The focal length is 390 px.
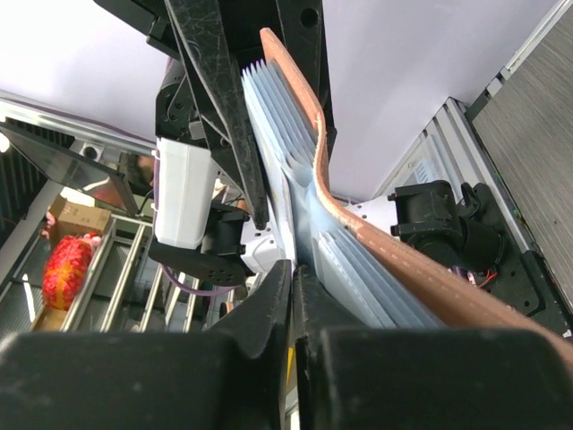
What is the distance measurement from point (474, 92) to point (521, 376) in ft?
2.426

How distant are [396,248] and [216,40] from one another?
0.373 ft

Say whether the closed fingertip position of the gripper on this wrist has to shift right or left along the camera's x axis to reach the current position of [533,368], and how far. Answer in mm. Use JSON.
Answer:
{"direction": "right", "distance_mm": 19}

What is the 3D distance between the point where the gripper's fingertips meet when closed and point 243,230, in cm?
35.5

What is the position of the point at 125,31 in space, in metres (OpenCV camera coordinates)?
(-0.246, -0.281, 0.600)

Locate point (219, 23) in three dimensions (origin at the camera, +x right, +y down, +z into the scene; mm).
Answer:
(-27, -78, 158)

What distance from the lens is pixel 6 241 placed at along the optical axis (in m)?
3.997

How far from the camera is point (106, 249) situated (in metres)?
4.028

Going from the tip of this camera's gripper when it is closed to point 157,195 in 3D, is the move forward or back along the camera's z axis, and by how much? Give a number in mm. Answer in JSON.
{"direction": "forward", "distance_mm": 269}

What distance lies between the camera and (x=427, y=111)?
2.282ft

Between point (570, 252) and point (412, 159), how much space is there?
1.252 ft

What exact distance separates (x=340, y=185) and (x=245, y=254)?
1.336 ft

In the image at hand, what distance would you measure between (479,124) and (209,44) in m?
0.536

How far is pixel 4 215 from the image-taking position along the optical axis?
3839 mm

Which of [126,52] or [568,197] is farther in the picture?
[126,52]

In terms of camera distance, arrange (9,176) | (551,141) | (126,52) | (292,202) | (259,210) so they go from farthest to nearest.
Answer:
(9,176)
(126,52)
(551,141)
(259,210)
(292,202)

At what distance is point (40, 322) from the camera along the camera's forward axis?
11.607 feet

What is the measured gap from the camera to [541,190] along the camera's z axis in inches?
17.36

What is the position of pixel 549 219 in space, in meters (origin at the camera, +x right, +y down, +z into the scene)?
(0.294, 0.005, 0.421)

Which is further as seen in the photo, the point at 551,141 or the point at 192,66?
the point at 551,141

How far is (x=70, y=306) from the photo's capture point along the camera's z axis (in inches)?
139.20

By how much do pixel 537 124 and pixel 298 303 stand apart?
1.658ft

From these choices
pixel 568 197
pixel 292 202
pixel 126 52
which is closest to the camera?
pixel 292 202

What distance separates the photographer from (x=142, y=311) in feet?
12.593

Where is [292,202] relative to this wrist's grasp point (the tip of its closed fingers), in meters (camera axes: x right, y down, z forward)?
(0.001, -0.024, -0.019)

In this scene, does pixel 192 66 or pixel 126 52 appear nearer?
pixel 192 66

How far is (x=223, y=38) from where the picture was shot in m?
0.158
